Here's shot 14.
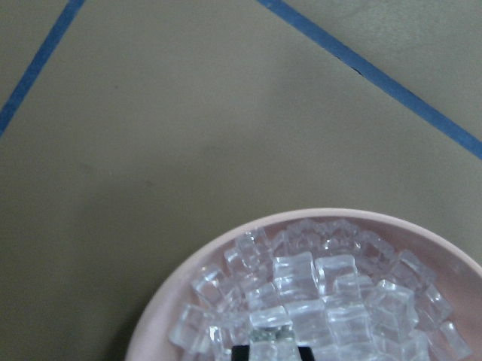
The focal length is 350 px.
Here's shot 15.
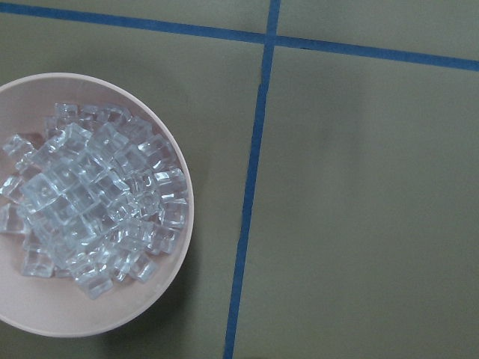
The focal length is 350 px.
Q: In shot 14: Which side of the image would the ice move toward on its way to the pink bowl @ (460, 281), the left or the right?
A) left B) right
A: B
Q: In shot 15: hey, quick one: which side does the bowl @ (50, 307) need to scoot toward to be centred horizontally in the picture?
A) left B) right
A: B
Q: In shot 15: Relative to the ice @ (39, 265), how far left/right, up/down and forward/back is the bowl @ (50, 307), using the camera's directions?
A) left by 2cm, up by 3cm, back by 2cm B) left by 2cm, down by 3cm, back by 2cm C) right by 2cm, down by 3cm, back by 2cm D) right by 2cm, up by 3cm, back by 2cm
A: C
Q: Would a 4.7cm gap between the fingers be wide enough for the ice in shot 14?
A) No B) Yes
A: B
